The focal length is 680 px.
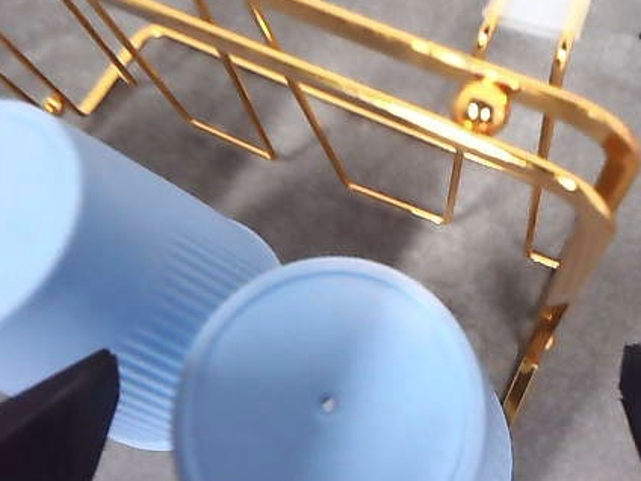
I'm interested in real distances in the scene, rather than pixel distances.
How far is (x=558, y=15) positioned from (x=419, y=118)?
0.151 ft

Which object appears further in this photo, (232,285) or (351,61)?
(351,61)

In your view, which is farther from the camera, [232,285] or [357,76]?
[357,76]

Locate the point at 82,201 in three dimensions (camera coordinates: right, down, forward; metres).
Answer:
(-0.050, -0.008, 0.147)

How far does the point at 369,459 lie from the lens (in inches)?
4.67

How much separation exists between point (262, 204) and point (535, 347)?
0.423ft

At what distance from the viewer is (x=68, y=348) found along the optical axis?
0.156 m

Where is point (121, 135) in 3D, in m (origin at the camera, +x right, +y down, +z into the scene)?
(-0.092, -0.049, 0.324)

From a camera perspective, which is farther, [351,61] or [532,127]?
[351,61]

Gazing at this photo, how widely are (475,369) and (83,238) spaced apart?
84mm

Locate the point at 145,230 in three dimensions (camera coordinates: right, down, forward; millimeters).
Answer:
(-41, -2, 165)

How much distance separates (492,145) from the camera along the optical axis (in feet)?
0.338

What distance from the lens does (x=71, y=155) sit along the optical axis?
0.150 m

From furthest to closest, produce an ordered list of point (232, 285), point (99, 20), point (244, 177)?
1. point (99, 20)
2. point (244, 177)
3. point (232, 285)

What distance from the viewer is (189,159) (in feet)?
1.024

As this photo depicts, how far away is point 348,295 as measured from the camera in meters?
0.128

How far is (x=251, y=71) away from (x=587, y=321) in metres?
0.185

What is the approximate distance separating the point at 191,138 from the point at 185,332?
0.152 meters

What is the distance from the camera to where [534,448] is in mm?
246

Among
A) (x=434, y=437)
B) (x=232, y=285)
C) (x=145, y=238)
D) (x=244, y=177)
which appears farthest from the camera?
(x=244, y=177)

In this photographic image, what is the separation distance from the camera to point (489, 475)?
12.8cm

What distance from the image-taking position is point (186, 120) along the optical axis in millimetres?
318

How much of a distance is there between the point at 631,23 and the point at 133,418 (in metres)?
0.249
